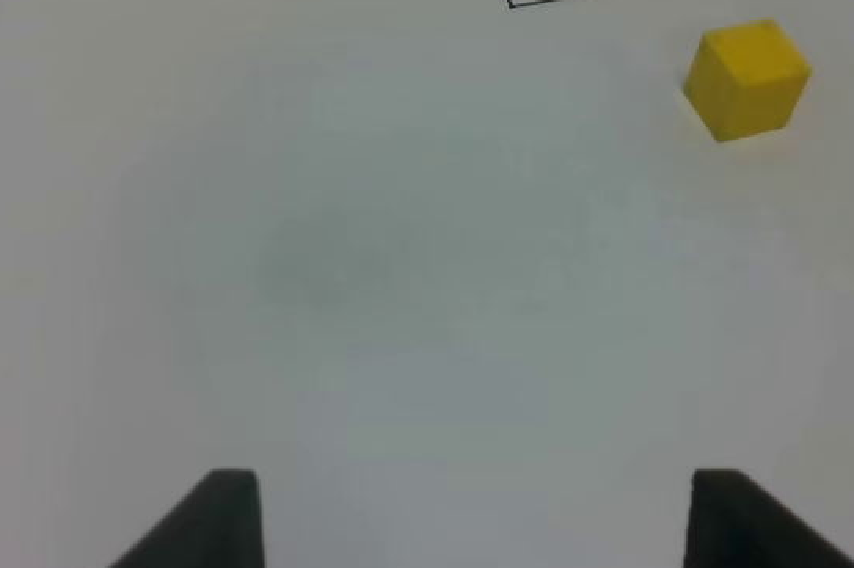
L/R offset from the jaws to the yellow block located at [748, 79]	right by 14 cm
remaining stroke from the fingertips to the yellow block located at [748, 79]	35 cm
